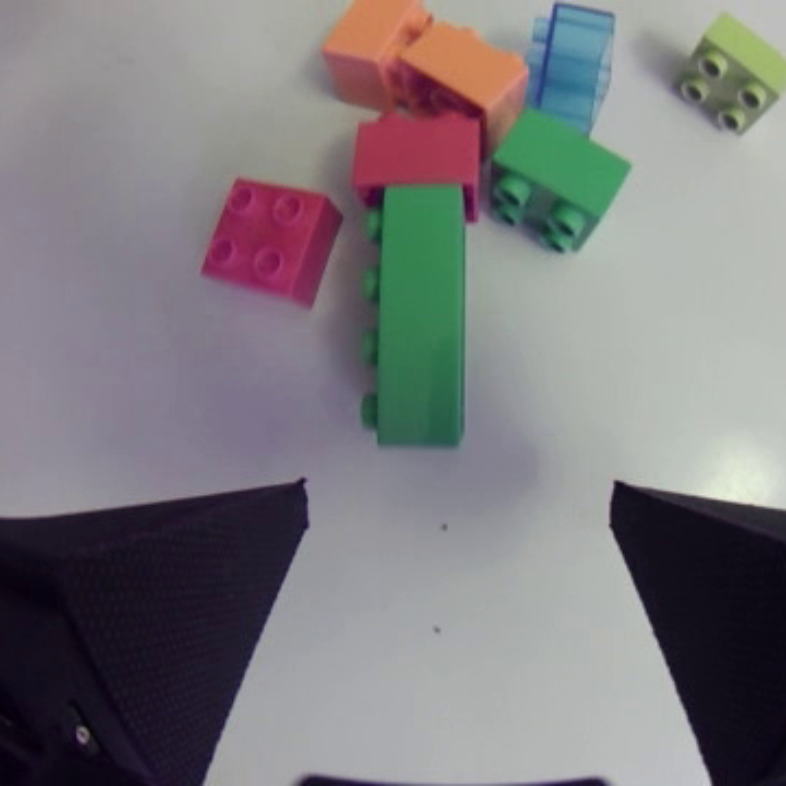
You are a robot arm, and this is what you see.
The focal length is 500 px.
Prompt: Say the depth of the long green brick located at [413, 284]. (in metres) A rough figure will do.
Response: 0.11

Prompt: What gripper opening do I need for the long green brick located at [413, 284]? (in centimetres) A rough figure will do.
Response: 2

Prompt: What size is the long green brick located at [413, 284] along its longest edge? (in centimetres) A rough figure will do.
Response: 6

